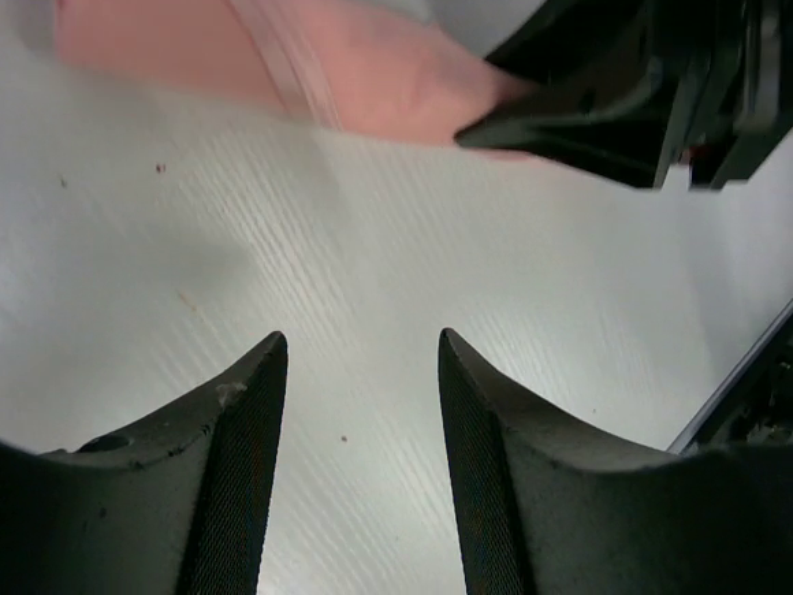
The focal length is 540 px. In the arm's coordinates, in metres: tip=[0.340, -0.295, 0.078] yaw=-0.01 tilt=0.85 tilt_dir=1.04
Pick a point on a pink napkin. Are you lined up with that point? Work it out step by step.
Pink napkin: at (171, 12)
Spot straight below the gripper: (272, 292)
Offset right in the image ≈ -0.035 m
Offset up in the image ≈ 0.093 m
Image right, in the arm's axes = (cos(yaw), sin(yaw)) = (cos(-0.01), sin(-0.01)) = (1.000, -0.010)
Image up, in the arm's axes = (-sin(yaw), cos(yaw)) = (0.010, 1.000)
Move = offset right × image right + offset up × image up = -0.035 × (1.000, -0.010) + 0.093 × (0.010, 1.000) = (-0.034, 0.093) m
New position = tip + move = (0.340, -0.295) + (-0.034, 0.093) = (0.306, -0.202) m
Distance to move = √((-0.034)² + 0.093²) = 0.099 m
Lined up (within 0.02 m)? 0.099 ≥ 0.02, so no
